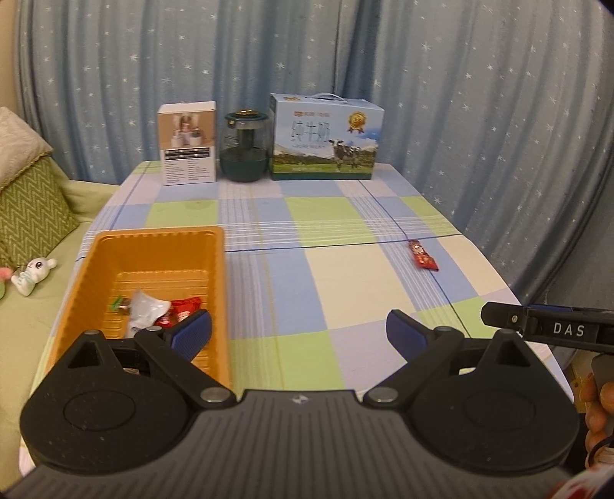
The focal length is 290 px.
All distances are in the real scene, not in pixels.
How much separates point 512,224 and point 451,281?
84.7 centimetres

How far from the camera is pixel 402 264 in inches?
19.64

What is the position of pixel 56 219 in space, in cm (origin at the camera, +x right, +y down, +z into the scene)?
(-99.8, -9.6, 85.6)

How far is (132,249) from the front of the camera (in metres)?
0.394

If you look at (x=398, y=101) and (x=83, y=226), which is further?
(x=83, y=226)

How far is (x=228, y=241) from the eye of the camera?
19.75 inches

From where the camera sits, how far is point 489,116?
782 mm

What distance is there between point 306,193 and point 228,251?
266mm

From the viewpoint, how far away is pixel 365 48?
741 mm

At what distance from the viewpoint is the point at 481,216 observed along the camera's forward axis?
3.537 ft

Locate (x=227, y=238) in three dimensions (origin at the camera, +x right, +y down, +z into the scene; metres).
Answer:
(-0.131, -0.008, 0.507)

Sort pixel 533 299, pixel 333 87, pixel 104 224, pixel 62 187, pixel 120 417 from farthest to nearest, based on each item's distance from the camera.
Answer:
1. pixel 533 299
2. pixel 62 187
3. pixel 333 87
4. pixel 104 224
5. pixel 120 417

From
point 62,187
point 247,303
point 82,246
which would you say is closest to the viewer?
point 247,303

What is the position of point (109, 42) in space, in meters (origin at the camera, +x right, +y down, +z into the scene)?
(-0.757, -0.795, 0.727)

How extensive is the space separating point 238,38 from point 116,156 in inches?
29.70

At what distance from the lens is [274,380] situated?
0.308m

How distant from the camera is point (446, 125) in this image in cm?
82.7

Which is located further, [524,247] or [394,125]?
[524,247]

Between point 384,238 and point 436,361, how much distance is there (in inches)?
19.78

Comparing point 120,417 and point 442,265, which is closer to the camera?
point 120,417

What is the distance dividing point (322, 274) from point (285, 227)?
13.7cm

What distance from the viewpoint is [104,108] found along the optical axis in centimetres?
90.6

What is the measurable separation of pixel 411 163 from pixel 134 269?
892 millimetres
